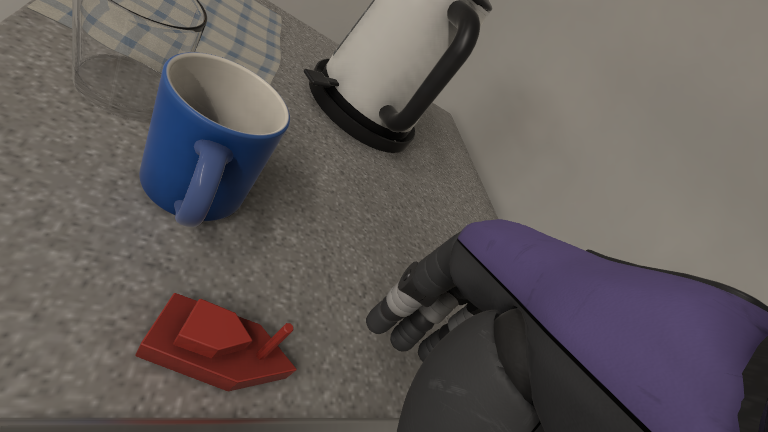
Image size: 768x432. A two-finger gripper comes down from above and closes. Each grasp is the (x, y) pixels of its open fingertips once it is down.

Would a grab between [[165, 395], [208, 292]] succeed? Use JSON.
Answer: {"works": true}

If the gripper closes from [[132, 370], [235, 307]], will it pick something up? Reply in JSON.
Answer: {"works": true}

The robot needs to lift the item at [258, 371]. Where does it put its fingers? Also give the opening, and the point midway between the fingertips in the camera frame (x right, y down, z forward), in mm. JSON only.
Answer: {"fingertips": [[160, 308], [292, 354]], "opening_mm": 79, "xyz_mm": [-89, 68, 204]}

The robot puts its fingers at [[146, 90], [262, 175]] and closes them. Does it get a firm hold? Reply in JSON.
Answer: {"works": true}

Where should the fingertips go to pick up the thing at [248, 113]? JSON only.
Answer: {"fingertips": [[148, 89], [261, 176]]}

